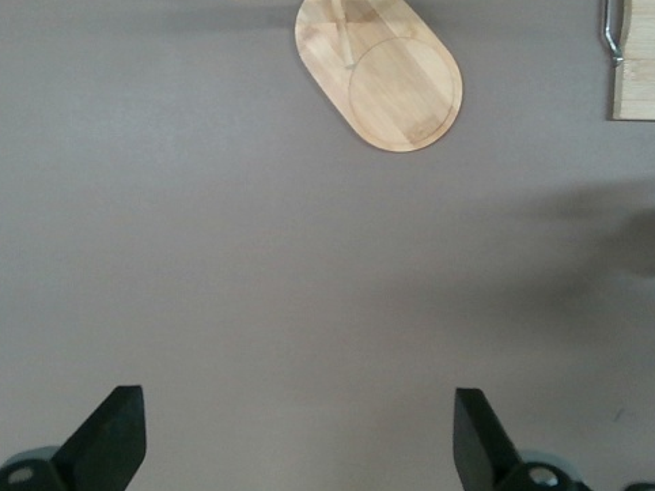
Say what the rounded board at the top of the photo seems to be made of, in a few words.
Light-coloured wood, possibly bamboo

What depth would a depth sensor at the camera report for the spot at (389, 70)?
58.8 cm

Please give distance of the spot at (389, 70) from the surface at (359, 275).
24.1 cm

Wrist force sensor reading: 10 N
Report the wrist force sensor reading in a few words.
10 N

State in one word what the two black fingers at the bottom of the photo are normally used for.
Gripping

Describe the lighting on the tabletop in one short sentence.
The light is soft and a bit dim, with blurry shadows on the right side.

